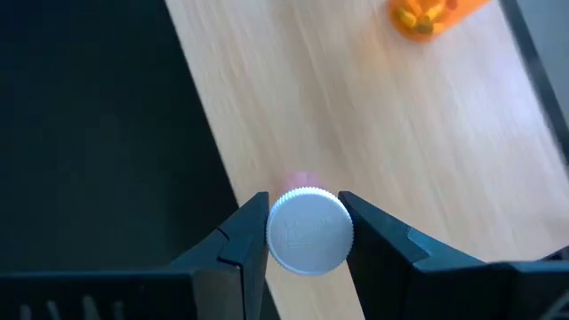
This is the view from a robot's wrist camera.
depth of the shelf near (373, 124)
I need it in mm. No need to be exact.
The shelf near (373, 124) sits about 169 mm away.
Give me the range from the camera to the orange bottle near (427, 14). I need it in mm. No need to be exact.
That's 156 mm.
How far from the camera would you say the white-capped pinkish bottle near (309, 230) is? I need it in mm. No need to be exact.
Looks like 88 mm.
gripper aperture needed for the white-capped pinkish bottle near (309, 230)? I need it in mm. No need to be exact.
About 27 mm across.
